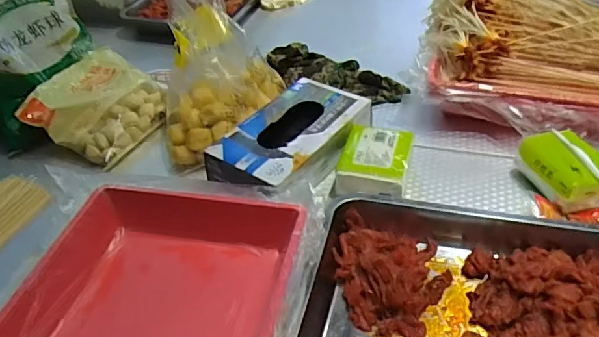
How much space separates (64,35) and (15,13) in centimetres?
7.5

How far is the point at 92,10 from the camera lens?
1.115m

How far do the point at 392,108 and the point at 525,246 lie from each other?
32.2cm

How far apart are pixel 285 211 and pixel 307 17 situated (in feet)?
2.343

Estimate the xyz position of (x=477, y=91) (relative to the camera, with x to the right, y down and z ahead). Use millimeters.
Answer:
(255, -110, 717)

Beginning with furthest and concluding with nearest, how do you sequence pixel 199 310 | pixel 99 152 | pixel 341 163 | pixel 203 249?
1. pixel 99 152
2. pixel 341 163
3. pixel 203 249
4. pixel 199 310

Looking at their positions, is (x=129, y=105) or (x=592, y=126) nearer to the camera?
(x=592, y=126)

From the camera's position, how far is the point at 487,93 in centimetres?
71.1

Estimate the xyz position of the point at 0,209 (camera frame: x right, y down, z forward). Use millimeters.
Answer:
(-392, 54, 665)

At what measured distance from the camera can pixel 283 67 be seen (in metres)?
0.870

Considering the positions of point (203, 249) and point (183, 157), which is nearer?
point (203, 249)

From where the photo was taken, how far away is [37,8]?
2.669 feet

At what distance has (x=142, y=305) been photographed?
535 millimetres

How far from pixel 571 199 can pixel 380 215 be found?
0.226 metres

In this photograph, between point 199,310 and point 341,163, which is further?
point 341,163

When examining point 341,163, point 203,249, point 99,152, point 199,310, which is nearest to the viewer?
point 199,310

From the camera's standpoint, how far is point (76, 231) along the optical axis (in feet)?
1.853

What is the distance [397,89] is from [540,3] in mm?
258

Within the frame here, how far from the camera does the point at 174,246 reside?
0.595m

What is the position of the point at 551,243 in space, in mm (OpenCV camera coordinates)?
(286, 85, 567)

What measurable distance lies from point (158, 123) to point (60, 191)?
0.235m

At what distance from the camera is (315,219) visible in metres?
0.545

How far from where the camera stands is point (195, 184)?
0.596 meters
